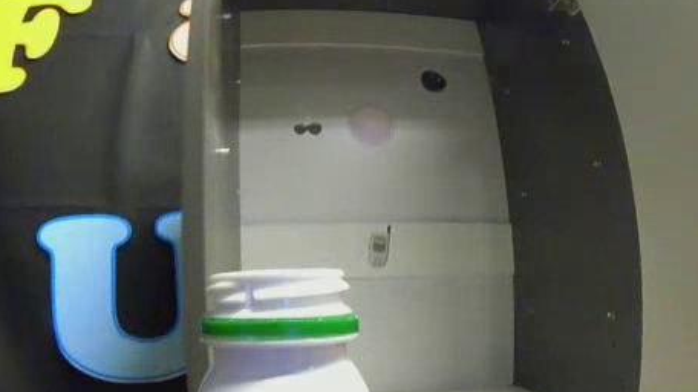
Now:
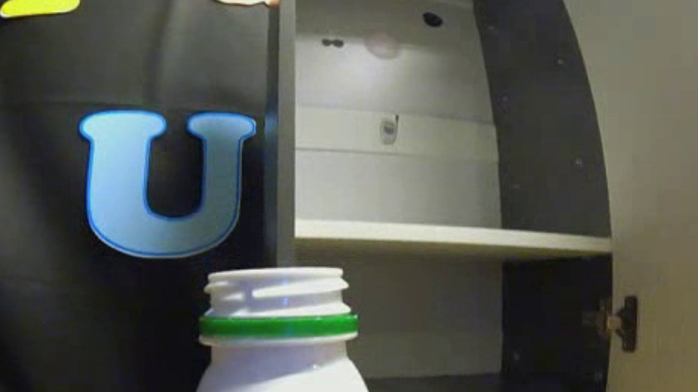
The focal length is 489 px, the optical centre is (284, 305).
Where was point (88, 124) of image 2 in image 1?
[46, 233]
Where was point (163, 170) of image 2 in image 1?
[131, 284]
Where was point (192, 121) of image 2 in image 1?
[159, 223]
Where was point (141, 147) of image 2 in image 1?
[106, 258]
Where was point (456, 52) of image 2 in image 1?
[464, 124]
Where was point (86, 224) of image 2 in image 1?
[55, 346]
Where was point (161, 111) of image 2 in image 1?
[124, 212]
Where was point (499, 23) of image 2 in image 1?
[517, 85]
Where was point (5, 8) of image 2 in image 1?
out of view
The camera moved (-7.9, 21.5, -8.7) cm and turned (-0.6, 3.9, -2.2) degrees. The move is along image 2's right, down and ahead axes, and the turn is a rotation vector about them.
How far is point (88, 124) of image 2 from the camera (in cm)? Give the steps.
In image 1: (46, 233)
Lens distortion: too large to triangulate
Depth ≈ 79.4 cm
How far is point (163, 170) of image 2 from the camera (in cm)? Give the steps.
In image 1: (131, 284)
Lens distortion: too large to triangulate
Depth ≈ 81.8 cm
